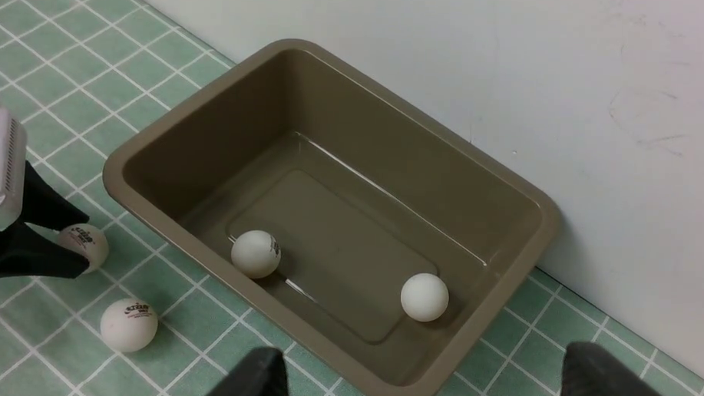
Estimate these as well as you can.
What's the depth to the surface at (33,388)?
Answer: 528 mm
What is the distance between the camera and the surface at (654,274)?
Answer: 543 mm
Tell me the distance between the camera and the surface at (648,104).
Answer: 452 mm
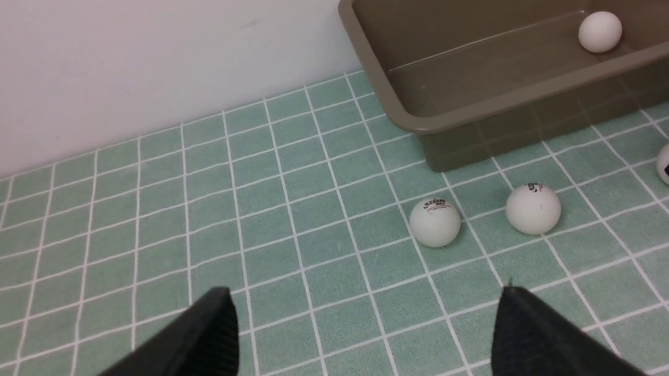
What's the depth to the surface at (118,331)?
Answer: 439 mm
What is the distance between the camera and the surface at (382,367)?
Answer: 374 mm
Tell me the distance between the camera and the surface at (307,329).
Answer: 405 mm
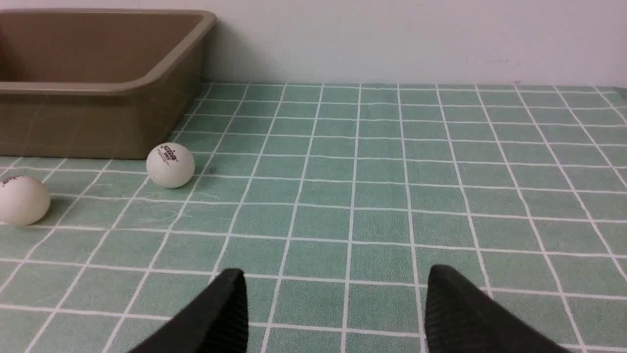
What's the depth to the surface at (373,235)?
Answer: 348 mm
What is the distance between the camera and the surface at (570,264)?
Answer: 323 mm
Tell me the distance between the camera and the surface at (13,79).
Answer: 570 mm
